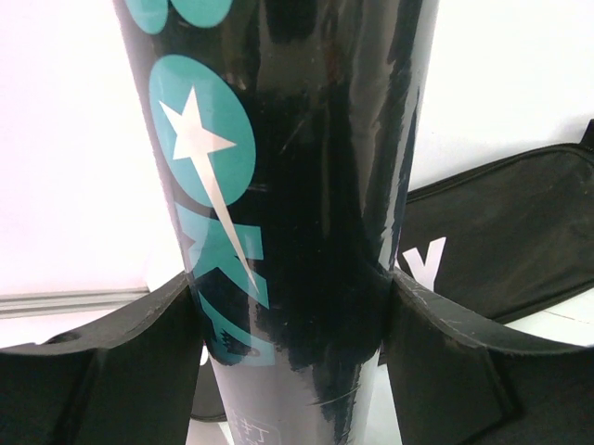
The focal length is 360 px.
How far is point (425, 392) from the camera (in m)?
0.09
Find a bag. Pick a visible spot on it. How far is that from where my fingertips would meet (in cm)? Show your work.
Where the fingertips would meet: at (295, 268), depth ≈ 14.9 cm
Bag: at (497, 235), depth ≈ 26.3 cm
Ahead = object depth − fingertip depth = 26.3 − 14.9 = 11.4 cm
Right of the fingertips ≈ 14.6 cm
Down from the fingertips ≈ -1.0 cm
Straight-line distance = √(ahead² + right² + down²) = √(11.4² + 14.6² + (-1.0)²) = 18.6 cm
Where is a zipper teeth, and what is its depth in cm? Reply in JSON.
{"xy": [578, 148], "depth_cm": 23.0}
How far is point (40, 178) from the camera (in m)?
0.60
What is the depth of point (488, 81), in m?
0.29
